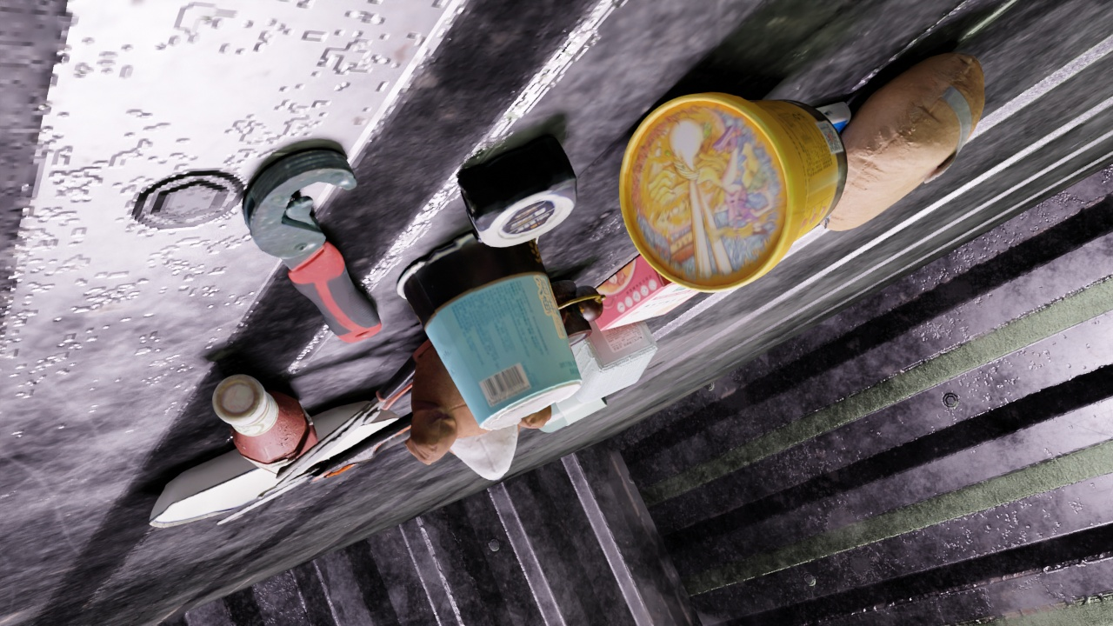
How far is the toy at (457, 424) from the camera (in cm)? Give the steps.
Edge pixels: (414, 352), (545, 424)
Real size across the line of sight: about 13.1 cm
Apparent size = sqrt((545 - 414)^2 + (424 - 352)^2) = 149 px
Focal length: about 800 px
Depth = focal length * real size / apparent size = 800 * 13.1 / 149 = 70.3 cm
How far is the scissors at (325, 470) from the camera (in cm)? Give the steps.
Edge pixels: (219, 525), (373, 405)
Real size across the line of sight: about 19.5 cm
Apparent size = sqrt((373 - 219)^2 + (525 - 405)^2) = 195 px
Depth = focal length * real size / apparent size = 800 * 19.5 / 195 = 80.0 cm
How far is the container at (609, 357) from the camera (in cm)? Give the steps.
Edge pixels: (571, 348), (657, 348)
Real size across the line of sight: about 10.1 cm
Apparent size = 657 - 571 = 86 px
Depth = focal length * real size / apparent size = 800 * 10.1 / 86 = 94.0 cm
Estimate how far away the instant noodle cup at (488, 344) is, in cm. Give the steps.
Edge pixels: (454, 239), (545, 407)
Real size across the line of sight: about 13.7 cm
Apparent size = sqrt((545 - 454)^2 + (407 - 239)^2) = 191 px
Depth = focal length * real size / apparent size = 800 * 13.7 / 191 = 57.4 cm
